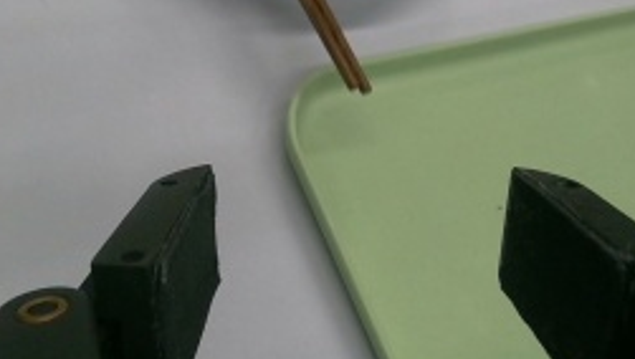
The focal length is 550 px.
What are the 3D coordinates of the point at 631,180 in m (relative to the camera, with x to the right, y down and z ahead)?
(0.161, 0.001, 0.284)

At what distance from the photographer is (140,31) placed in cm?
23.1

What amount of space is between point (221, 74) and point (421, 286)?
4.75 inches

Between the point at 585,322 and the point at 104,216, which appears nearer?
the point at 585,322

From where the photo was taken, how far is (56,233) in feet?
0.610

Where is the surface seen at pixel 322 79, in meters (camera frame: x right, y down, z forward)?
(0.002, -0.042, 0.237)

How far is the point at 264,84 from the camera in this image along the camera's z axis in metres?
0.240

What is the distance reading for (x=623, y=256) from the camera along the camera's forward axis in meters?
0.074

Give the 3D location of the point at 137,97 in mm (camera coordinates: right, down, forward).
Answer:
(-71, -33, 218)

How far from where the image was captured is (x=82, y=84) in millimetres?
213

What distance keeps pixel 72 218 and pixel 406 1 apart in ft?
0.650

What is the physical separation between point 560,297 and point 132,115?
0.174 meters

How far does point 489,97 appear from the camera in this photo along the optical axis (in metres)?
0.274

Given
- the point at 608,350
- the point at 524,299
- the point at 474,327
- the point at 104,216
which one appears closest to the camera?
the point at 608,350

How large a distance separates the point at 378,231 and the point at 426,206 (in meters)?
0.027

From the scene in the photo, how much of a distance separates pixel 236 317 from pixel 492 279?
4.26 inches

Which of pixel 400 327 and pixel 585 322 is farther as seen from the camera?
pixel 400 327

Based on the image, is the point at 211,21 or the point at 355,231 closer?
the point at 355,231

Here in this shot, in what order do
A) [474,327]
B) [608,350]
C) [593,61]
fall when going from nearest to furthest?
[608,350] < [474,327] < [593,61]

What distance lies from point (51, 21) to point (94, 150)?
60mm

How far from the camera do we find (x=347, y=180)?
22.7cm

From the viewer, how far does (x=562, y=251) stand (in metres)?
0.087

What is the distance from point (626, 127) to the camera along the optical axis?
30.0 cm
